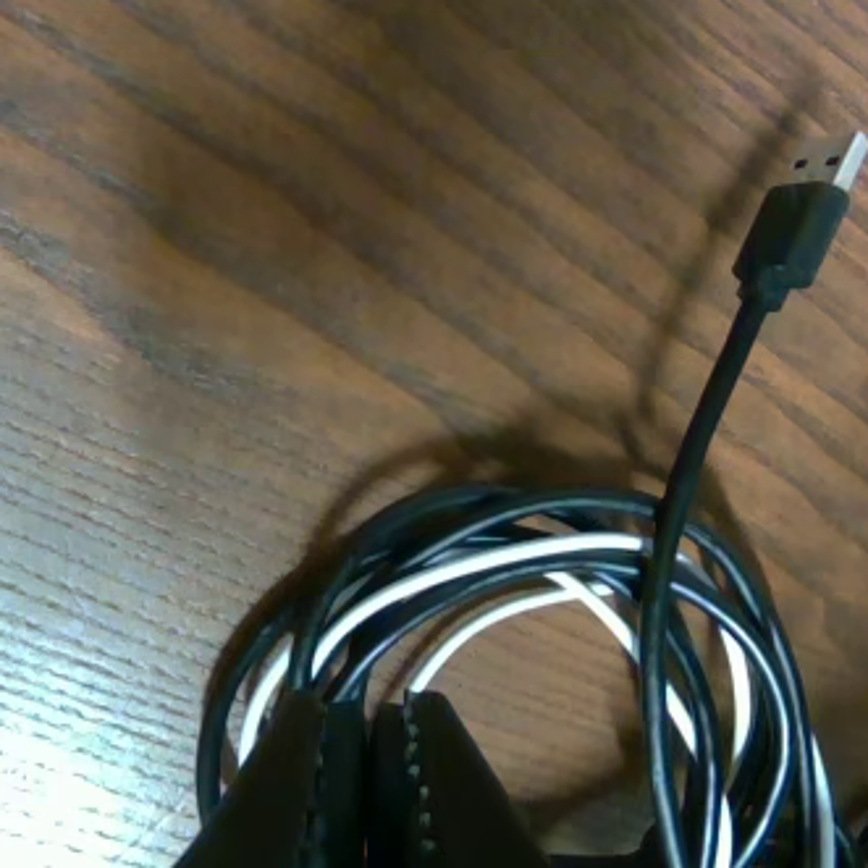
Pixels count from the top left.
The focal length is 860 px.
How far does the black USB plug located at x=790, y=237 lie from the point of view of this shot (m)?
0.155 m.
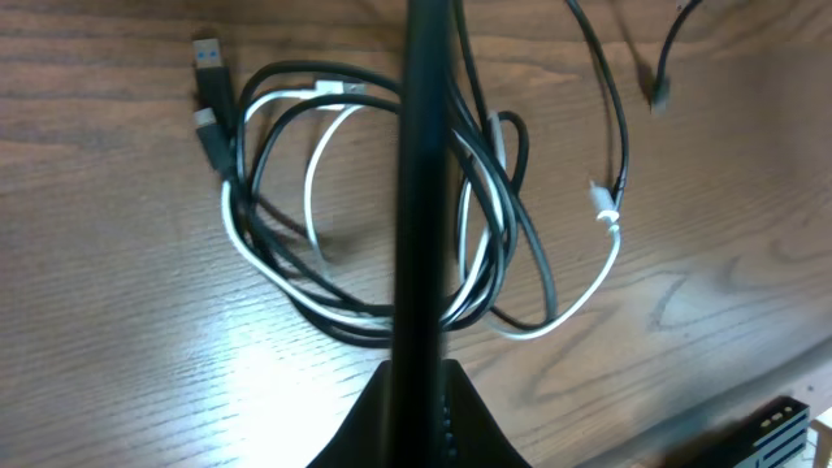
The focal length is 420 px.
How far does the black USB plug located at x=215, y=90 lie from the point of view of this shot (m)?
0.200 m.
